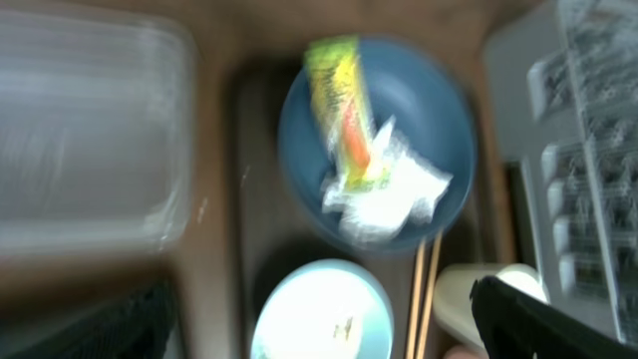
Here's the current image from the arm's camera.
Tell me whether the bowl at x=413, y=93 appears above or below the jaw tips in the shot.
above
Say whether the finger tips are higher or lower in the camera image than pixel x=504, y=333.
higher
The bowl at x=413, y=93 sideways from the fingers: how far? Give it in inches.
right 3.8 inches
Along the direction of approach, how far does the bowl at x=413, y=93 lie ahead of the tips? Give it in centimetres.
~27.4 centimetres
